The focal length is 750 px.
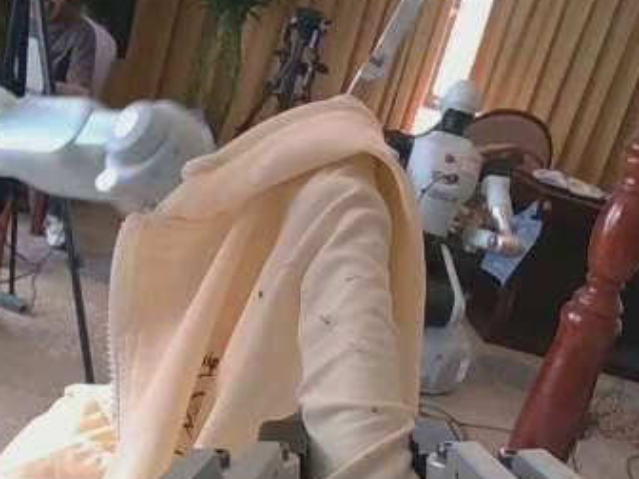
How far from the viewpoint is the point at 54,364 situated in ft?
7.15

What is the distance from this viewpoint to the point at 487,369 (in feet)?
10.71

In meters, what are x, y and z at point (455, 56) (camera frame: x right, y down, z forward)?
(0.919, -1.242, 5.088)

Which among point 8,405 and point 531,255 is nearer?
point 8,405

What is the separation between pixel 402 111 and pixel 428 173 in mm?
2377

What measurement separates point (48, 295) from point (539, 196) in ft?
7.27

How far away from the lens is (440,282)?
2.80 m

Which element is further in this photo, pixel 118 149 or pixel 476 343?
pixel 476 343

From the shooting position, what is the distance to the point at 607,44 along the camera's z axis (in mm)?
5154

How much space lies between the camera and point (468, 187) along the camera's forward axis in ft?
9.48

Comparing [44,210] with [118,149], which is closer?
[118,149]

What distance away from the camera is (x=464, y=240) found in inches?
121.29

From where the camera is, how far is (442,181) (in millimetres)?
2828

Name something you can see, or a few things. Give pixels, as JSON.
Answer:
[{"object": "cream cloth", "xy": [269, 318]}]

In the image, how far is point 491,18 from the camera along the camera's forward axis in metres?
5.06

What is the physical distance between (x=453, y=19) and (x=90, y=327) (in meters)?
3.52

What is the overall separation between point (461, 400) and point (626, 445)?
2.286ft

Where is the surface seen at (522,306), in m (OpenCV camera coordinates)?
(0.998, 0.334, 3.670)
